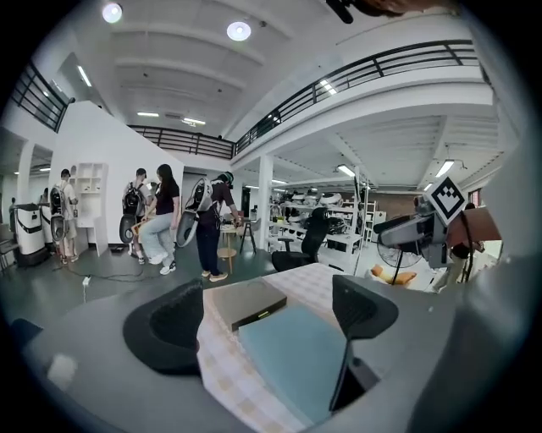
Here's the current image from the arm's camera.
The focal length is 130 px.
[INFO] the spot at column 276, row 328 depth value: 0.3 m
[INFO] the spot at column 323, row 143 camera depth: 2.6 m
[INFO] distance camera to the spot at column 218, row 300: 0.4 m
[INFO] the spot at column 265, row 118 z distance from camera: 3.2 m
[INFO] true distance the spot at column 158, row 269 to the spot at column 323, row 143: 4.1 m
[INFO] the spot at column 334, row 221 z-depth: 1.9 m
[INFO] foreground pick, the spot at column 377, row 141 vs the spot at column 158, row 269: the spot at column 158, row 269
